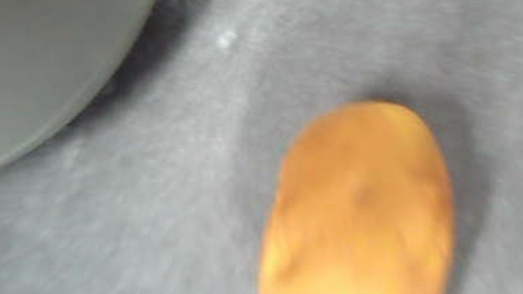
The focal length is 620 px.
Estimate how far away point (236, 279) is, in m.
0.250
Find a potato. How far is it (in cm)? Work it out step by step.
Pixel: (358, 246)
Edges: (266, 226), (449, 272)
Size in pixels = sqrt((449 - 266)^2 + (272 - 226)^2) = 189 px
Actual size: about 6.0 cm
Distance = focal length * actual size / size in pixels = 620 * 6.0 / 189 = 19.7 cm
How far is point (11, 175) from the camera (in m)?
0.273
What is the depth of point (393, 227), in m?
0.184
